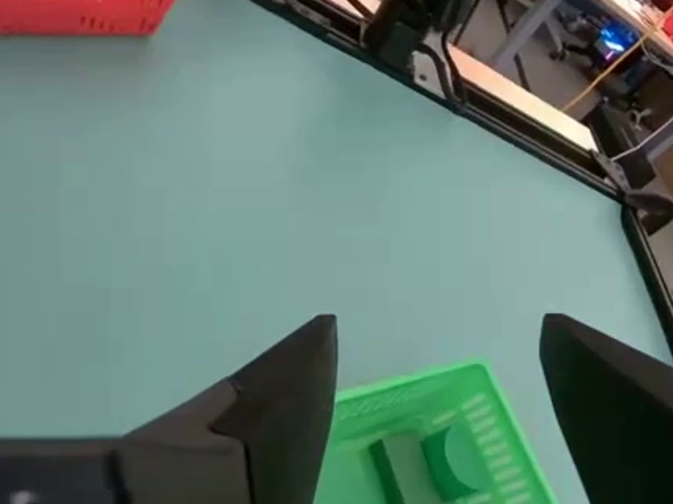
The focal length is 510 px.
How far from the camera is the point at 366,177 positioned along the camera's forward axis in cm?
41.1

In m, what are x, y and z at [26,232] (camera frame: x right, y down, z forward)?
(-0.152, -0.010, 0.267)

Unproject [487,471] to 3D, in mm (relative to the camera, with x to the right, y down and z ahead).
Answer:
(83, 120, 271)

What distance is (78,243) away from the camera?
0.276 m

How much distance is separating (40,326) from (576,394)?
240 millimetres

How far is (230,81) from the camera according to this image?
1.302 ft

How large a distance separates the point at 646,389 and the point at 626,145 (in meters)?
3.059

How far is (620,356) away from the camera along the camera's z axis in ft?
0.252

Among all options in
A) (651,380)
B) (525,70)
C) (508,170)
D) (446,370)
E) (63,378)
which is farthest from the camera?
(525,70)

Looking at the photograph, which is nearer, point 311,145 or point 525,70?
point 311,145

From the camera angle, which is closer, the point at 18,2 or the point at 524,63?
the point at 18,2

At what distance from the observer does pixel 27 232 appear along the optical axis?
0.268 meters

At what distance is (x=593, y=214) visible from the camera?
0.560 metres

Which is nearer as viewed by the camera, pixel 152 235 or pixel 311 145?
pixel 152 235

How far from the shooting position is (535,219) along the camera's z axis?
1.623ft

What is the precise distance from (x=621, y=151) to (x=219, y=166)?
283.4 centimetres

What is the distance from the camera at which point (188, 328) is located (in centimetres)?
27.8

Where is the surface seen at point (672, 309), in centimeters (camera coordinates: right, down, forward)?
(35.3, 6.1, 49.9)

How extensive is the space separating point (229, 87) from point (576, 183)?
0.415 m

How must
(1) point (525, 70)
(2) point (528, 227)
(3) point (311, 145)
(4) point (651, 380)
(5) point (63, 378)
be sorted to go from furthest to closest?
(1) point (525, 70) > (2) point (528, 227) > (3) point (311, 145) > (5) point (63, 378) > (4) point (651, 380)

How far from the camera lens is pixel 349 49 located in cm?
49.0

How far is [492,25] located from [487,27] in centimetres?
7.4

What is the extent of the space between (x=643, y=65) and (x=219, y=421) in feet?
13.570
